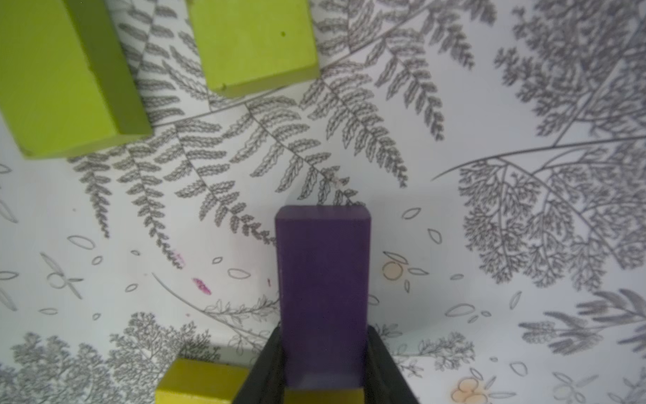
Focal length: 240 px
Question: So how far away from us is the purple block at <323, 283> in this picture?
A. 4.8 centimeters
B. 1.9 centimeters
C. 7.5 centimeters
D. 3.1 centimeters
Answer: C. 7.5 centimeters

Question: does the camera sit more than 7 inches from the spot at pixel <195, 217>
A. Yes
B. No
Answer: B. No

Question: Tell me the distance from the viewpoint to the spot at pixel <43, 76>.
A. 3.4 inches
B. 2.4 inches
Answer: B. 2.4 inches

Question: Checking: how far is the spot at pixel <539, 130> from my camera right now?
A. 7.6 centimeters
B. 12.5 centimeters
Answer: A. 7.6 centimeters

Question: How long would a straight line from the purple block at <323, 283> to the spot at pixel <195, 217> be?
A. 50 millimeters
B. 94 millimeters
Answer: A. 50 millimeters

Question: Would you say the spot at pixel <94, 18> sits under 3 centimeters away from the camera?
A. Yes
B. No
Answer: B. No

